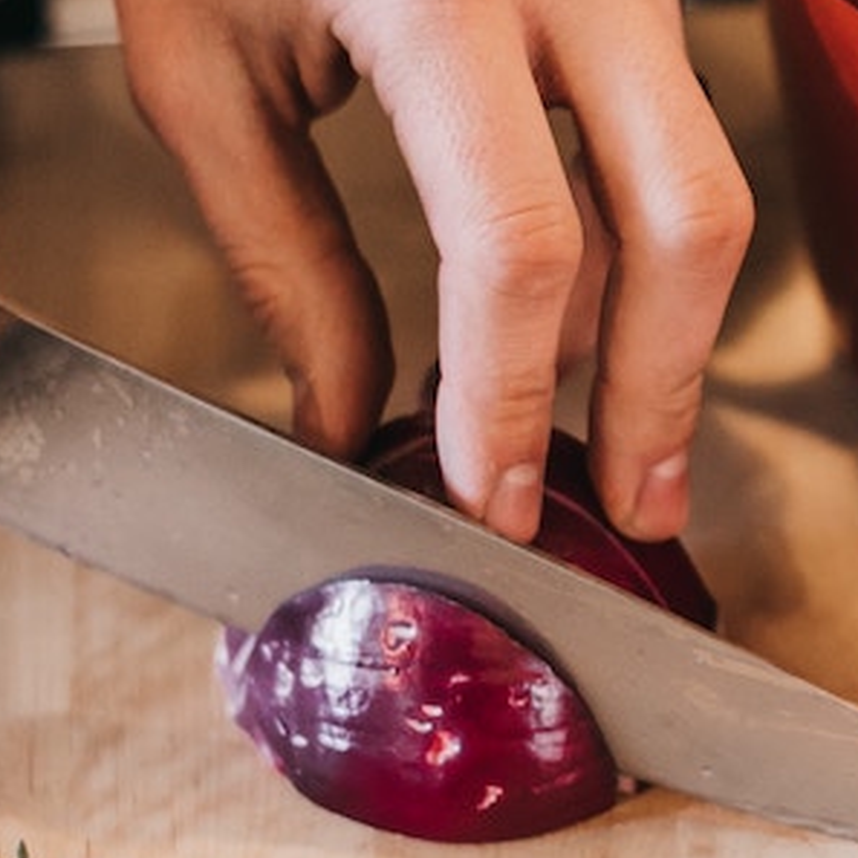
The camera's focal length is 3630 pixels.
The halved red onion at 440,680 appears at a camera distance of 567 mm.
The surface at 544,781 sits 574 mm from the camera.
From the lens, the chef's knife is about 566 mm away.
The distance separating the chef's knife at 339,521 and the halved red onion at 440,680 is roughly 29 mm.
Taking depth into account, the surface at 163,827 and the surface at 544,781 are 64 mm apart.
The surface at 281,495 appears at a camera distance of 569 mm.
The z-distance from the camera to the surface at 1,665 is 616 mm.
